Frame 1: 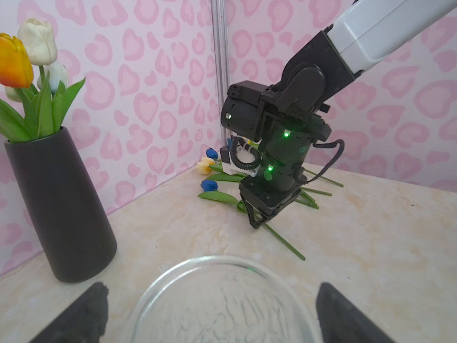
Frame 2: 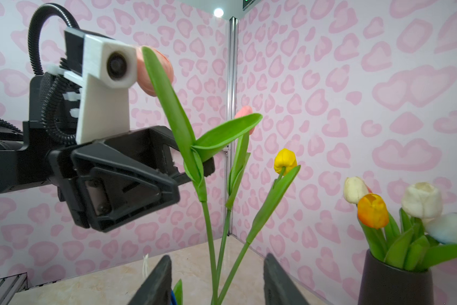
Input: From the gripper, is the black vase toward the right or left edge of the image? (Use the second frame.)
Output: Right
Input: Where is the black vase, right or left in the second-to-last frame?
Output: Left
